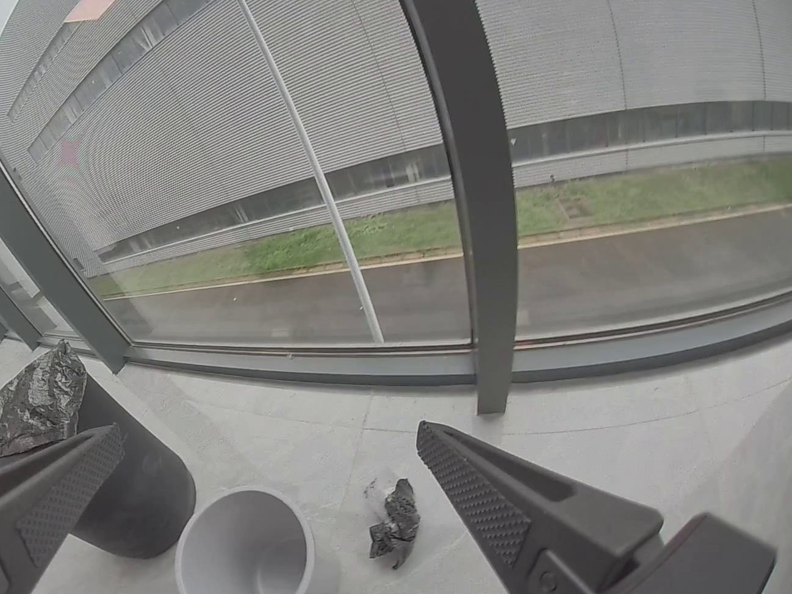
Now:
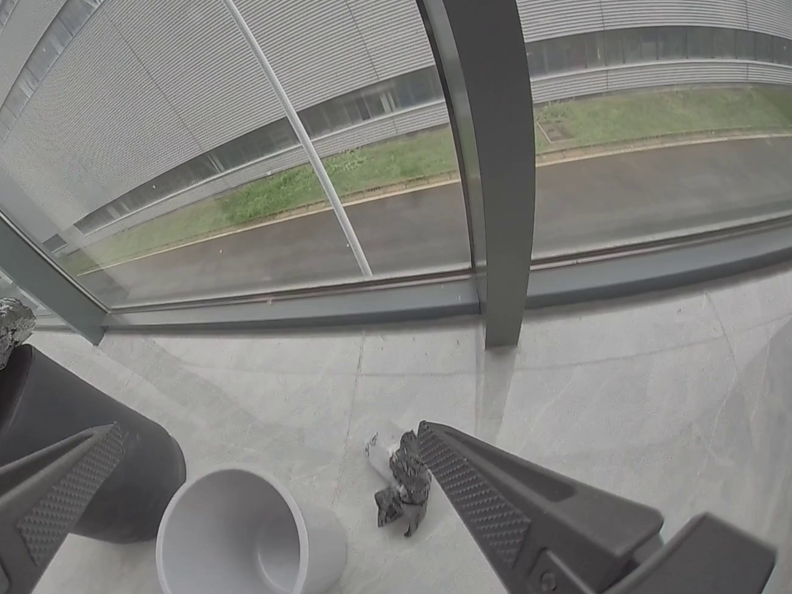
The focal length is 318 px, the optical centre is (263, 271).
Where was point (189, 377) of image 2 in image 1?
[206, 415]
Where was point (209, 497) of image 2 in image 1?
[227, 515]
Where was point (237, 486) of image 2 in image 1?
[254, 507]
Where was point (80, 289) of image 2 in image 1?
[109, 318]
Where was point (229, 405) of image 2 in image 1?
[242, 443]
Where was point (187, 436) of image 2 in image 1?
[200, 468]
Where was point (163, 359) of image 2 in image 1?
[181, 395]
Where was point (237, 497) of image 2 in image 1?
[251, 518]
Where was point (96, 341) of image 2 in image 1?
[116, 370]
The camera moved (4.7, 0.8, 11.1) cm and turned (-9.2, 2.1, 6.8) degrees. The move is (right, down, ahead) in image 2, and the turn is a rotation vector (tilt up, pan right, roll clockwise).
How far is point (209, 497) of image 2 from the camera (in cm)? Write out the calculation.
In image 1: (227, 515)
Lens distortion: too large to triangulate
Estimated depth ≈ 42.3 cm
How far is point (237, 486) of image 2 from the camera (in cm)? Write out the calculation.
In image 1: (254, 507)
Lens distortion: too large to triangulate
Estimated depth ≈ 42.5 cm
